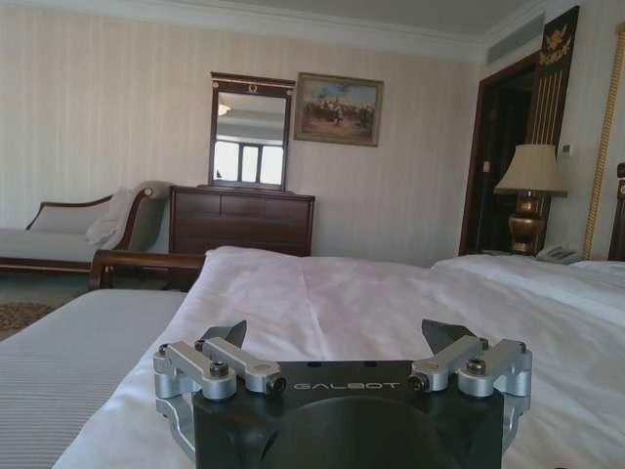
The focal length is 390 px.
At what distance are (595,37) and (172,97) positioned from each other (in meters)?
3.130

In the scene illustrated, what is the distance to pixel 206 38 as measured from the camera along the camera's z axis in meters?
3.331

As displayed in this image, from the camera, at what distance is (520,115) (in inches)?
137.39

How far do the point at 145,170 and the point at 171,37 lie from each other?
1163 mm

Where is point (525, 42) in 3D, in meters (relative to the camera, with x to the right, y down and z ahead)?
(1.663, -1.557, 3.019)

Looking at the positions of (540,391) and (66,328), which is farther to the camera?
(66,328)

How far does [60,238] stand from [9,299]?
1.697ft

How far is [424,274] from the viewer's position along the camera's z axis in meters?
1.484

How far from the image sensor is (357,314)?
0.884 meters

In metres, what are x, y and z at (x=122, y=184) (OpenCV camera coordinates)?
(-1.694, -0.492, 3.382)

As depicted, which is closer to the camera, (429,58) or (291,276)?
(291,276)

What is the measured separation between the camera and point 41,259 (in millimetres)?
2684

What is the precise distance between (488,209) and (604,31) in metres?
1.647

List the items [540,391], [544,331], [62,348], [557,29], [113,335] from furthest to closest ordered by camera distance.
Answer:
[557,29] → [113,335] → [62,348] → [544,331] → [540,391]

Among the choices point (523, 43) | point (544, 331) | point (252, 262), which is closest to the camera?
point (544, 331)

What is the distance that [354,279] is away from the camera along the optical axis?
47.44 inches

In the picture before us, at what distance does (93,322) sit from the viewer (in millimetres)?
1164

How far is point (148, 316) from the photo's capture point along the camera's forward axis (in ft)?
4.131

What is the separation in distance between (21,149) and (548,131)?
415.7 cm

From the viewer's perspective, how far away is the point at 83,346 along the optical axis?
999mm

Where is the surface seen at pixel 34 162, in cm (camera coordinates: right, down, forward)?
(-239.7, -66.2, 327.1)

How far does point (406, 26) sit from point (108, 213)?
3027 millimetres

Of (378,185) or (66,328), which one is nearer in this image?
(66,328)
